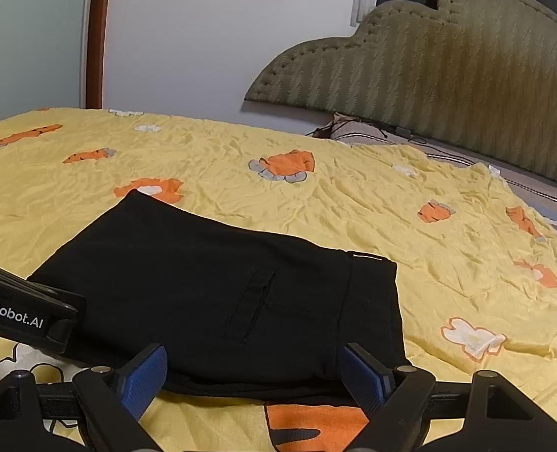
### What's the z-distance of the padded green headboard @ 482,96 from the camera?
I'd estimate 52.0 in.

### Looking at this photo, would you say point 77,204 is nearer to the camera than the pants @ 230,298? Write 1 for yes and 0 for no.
0

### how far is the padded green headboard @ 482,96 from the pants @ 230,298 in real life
~60.5 in

